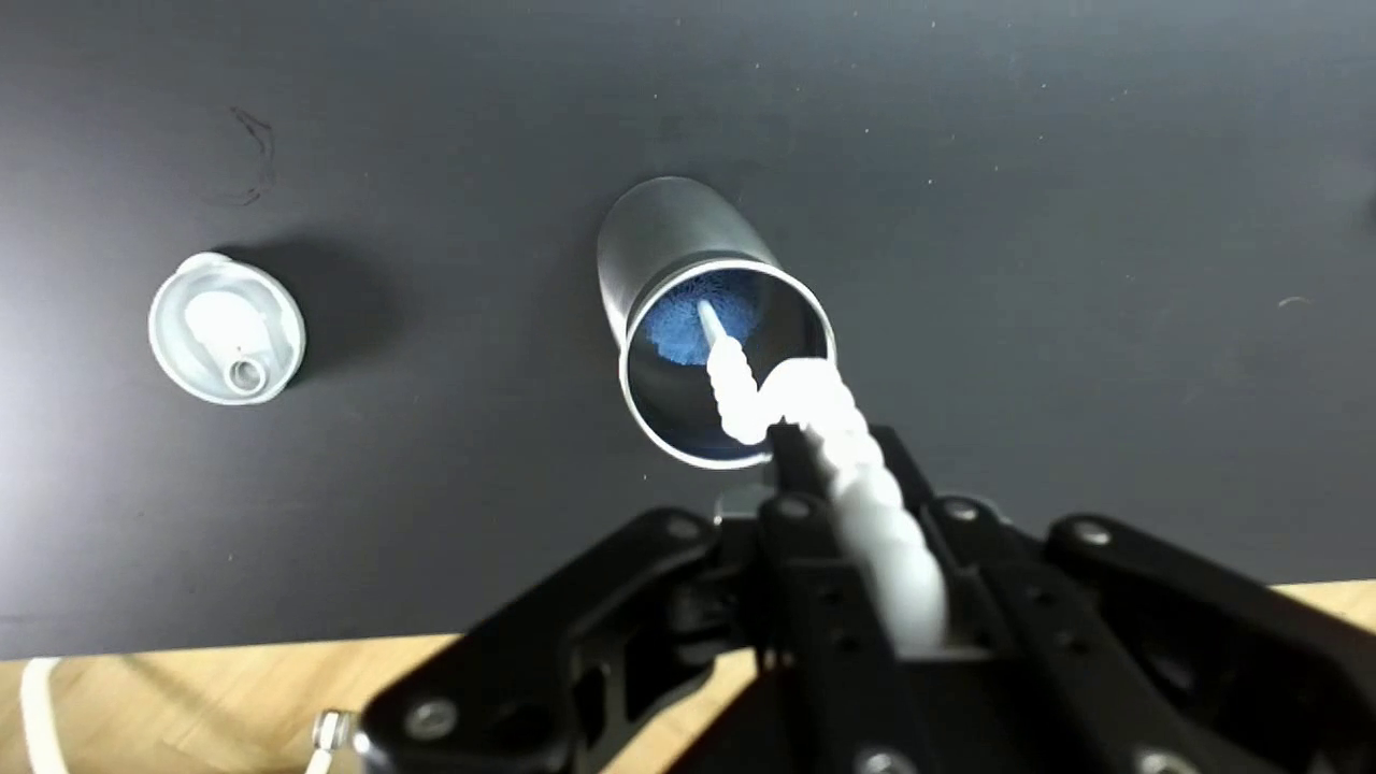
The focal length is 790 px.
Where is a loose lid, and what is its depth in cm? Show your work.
Pixel: (228, 330)
Opposite edges: (182, 388), (271, 277)
Size in the image = √((271 - 182)² + (388 - 277)²) = 142 px
Real size ≈ 9.3 cm
Distance from the camera = focal length · real size / size in the image = 790 · 9.3 / 142 = 51.7 cm
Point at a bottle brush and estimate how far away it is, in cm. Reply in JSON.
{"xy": [828, 409], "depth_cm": 16.6}
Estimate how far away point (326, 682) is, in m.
1.50
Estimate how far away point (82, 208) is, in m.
0.47
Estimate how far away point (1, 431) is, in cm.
51.2
